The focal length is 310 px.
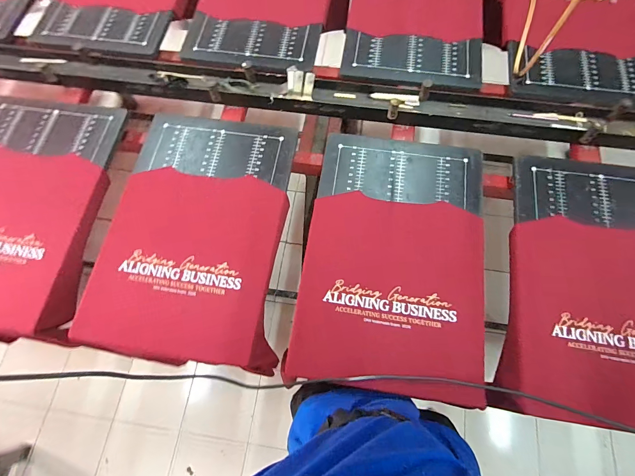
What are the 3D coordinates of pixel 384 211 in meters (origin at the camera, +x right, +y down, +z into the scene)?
(0.166, -0.066, 0.763)

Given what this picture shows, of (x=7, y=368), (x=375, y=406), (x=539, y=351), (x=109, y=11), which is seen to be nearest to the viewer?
(x=375, y=406)

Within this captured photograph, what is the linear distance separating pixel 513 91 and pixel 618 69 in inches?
12.85

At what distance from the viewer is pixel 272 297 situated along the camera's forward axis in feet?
5.132

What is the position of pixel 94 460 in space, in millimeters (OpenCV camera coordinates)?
(-1024, 1026, 1453)

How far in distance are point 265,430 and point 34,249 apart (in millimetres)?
1159

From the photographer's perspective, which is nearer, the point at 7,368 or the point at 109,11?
the point at 109,11

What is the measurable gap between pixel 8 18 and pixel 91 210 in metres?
0.825

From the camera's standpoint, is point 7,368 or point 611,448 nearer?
point 611,448

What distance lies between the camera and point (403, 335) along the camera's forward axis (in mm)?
663

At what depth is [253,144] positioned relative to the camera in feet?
2.758

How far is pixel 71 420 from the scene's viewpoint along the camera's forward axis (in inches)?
59.68

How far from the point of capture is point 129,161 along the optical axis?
90.4 cm

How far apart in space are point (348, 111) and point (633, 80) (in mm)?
832

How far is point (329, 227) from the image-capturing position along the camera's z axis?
2.447 feet

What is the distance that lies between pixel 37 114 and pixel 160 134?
1.287 feet

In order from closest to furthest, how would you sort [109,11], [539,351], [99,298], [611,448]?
[539,351]
[99,298]
[109,11]
[611,448]

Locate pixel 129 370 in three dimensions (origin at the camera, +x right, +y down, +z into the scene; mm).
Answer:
(-931, 660, 1574)

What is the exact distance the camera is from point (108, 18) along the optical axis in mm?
1047

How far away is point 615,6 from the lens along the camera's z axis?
1.023 m

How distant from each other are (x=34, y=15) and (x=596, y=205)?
1795 millimetres

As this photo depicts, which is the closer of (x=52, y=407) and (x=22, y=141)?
(x=22, y=141)

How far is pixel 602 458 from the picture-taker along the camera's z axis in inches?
51.32
